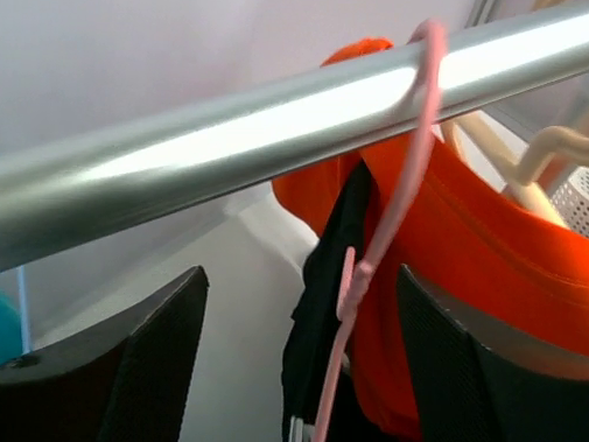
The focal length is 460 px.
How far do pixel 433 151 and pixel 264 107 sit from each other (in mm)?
148

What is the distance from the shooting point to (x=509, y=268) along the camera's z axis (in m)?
0.19

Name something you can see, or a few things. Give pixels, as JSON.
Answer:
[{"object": "pink hanger", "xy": [394, 219]}]

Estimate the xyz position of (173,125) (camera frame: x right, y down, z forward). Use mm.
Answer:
(-24, -19, 91)

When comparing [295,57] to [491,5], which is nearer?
[295,57]

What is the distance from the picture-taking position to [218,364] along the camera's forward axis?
1.895ft

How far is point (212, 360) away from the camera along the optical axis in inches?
22.84

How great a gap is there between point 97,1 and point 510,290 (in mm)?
356

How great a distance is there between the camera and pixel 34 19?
33.3cm

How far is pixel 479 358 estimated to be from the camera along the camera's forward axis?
0.260ft

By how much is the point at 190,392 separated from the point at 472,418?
0.53 metres

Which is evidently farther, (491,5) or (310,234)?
(491,5)

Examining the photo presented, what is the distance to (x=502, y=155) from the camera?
0.19 metres

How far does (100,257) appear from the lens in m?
0.58

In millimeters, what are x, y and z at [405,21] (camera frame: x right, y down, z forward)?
(170, -307, 694)

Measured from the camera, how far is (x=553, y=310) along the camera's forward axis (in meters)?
0.17

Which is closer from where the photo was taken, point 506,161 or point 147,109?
point 506,161

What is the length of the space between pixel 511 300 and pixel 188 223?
529 mm
